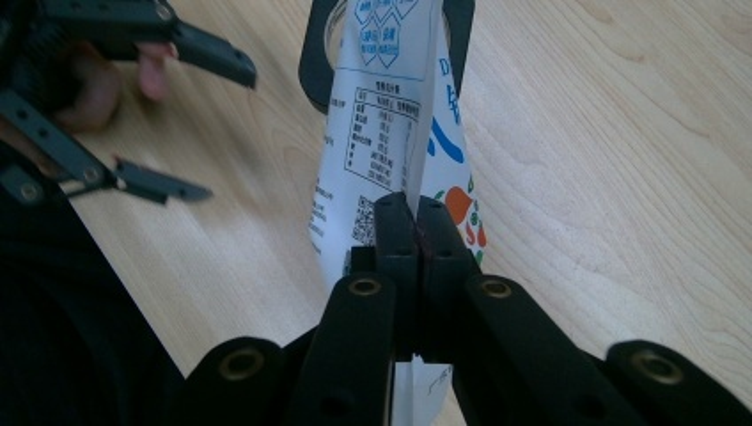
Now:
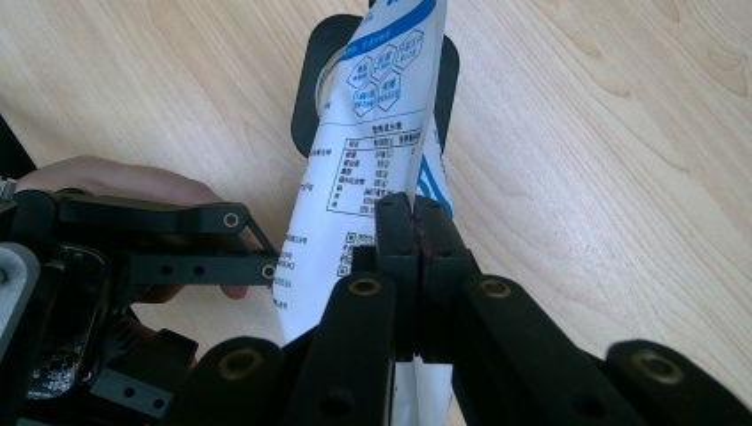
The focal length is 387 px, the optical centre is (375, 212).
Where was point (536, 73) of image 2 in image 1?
[547, 39]
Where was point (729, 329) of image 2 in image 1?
out of view
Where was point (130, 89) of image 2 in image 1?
hidden
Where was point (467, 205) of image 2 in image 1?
[479, 172]
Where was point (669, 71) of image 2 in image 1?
[683, 36]
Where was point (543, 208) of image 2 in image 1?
[559, 176]
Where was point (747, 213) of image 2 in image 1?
out of view
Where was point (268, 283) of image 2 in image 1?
moved
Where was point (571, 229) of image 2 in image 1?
[589, 197]
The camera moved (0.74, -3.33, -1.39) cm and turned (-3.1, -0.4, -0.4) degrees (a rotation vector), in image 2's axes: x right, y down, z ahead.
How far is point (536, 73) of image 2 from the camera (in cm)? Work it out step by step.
Match in image 1: (547, 39)
Lens distortion: small
Without the rotation = (547, 39) rotated by (3.1, 0.4, 0.4) degrees = (556, 14)
Parallax in y = 14 - 73 = -59 px
Pixels from centre = 14 - 212 = -198 px
Depth = (focal length * move down - pixels from centre * move ahead) / parallax = (387 * (-3.33) - (-198) * (-1.39)) / (-59) = (-1288.71 - 275.22) / (-59) = -1563.93 / (-59) = 26.5 cm
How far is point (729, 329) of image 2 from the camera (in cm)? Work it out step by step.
Match in image 1: out of view, so can't triangulate
Depth by eye ≈ 25.4 cm
